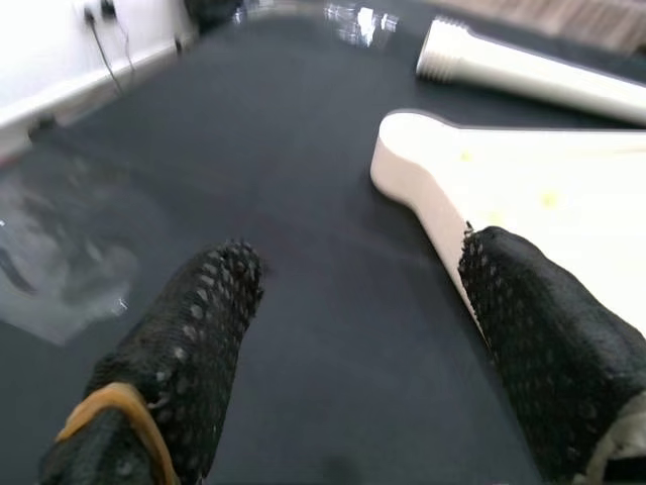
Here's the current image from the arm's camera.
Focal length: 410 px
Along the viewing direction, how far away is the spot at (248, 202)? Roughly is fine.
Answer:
25 centimeters.
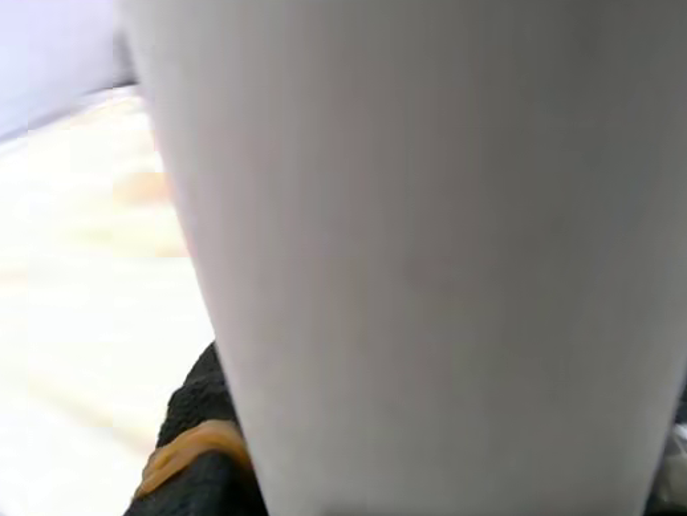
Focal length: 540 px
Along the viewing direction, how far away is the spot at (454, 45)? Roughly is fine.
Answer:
4 centimeters.
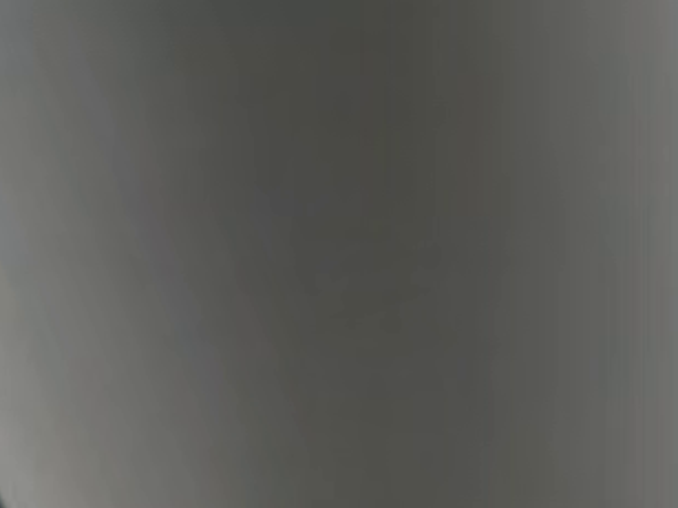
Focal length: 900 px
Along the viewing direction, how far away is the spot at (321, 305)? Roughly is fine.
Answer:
5 centimeters.
